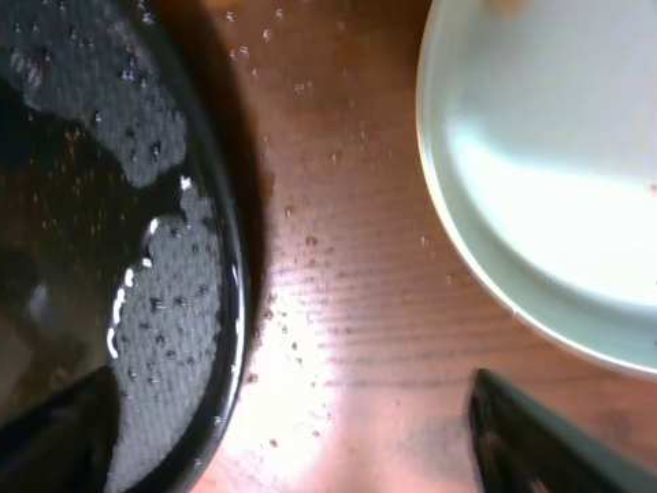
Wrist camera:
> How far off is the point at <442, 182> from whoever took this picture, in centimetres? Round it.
16 cm
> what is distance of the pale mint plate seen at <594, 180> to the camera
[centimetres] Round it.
16 cm
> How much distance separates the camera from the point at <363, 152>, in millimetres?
175 mm
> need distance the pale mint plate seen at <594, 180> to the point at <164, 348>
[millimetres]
189 mm
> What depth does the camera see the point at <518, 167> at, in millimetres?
165 mm
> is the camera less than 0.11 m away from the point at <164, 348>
no
